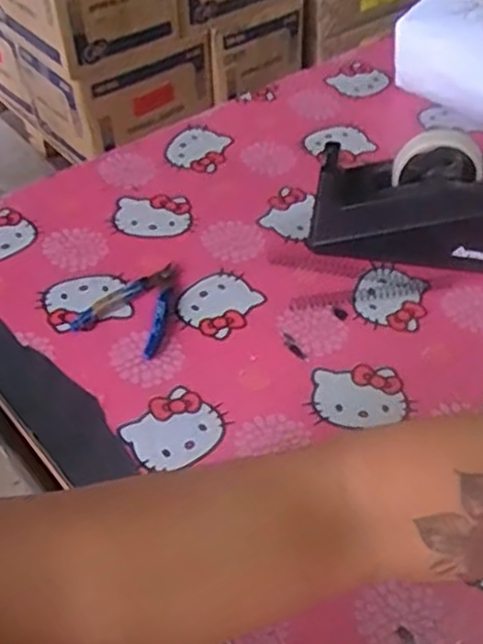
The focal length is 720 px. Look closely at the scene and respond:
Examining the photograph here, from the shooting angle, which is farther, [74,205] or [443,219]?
[74,205]

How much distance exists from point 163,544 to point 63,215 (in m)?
0.591

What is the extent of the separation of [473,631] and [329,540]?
0.871 ft

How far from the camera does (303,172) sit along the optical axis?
870 mm

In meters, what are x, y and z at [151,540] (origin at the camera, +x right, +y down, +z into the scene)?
(-0.033, 0.082, 0.260)

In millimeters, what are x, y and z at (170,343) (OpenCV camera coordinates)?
(-64, 23, 667)

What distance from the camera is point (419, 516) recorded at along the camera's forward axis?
11.17 inches

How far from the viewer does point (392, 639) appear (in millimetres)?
465

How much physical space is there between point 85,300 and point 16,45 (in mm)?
1777

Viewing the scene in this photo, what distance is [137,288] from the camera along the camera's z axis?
2.347ft

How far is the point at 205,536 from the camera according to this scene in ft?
0.867

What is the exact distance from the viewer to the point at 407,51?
3.115ft

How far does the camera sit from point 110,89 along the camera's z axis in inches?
85.11

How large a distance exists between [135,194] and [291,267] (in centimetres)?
21.7

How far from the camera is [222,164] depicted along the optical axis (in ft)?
2.897

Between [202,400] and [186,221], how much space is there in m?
0.252

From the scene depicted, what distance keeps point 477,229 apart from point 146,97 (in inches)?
67.43

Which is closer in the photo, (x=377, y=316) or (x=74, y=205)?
(x=377, y=316)

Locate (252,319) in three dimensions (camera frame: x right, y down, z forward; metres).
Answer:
(0.012, 0.001, 0.693)

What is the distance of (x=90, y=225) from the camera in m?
0.791
